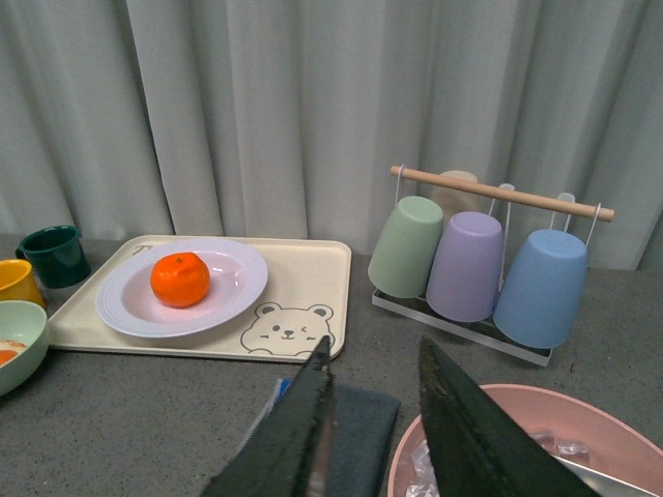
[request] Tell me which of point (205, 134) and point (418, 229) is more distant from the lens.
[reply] point (205, 134)
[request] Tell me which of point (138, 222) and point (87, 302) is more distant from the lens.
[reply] point (138, 222)
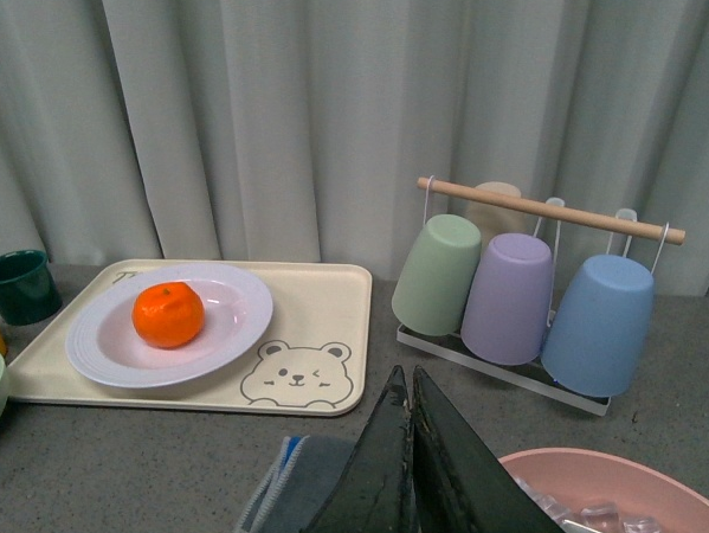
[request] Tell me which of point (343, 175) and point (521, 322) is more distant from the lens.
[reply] point (343, 175)
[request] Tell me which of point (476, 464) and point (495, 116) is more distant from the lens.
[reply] point (495, 116)
